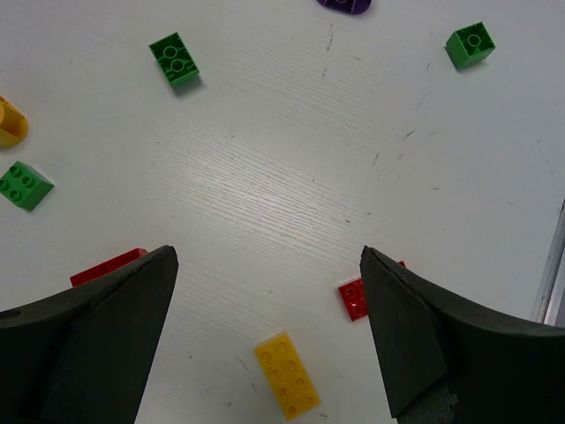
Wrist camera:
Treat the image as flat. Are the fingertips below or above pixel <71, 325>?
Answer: The fingertips appear above pixel <71, 325> in the image.
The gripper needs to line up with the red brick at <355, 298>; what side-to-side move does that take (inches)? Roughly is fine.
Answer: It's 3 inches to the right.
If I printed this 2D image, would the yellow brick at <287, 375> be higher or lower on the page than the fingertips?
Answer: In the 2D image, the yellow brick at <287, 375> appears lower than the fingertips.
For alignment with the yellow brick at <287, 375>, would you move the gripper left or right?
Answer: Easy: right.
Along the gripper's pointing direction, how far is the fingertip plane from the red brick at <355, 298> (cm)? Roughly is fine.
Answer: The red brick at <355, 298>: 6 centimetres.
